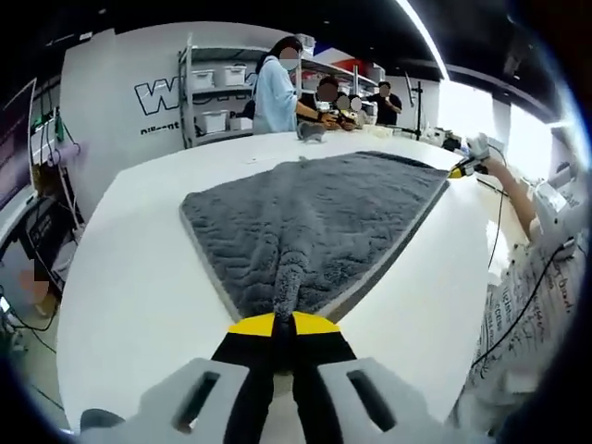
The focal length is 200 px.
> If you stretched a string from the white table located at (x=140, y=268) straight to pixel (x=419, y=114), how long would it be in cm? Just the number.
255.1
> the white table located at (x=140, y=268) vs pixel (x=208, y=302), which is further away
white table located at (x=140, y=268)
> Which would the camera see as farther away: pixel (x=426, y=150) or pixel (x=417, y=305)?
pixel (x=426, y=150)
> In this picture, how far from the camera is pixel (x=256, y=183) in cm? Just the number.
32.5
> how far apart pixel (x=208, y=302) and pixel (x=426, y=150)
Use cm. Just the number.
141.1
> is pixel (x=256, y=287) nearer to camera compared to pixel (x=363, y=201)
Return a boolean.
true
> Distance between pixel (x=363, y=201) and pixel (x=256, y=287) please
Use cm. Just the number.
20.3
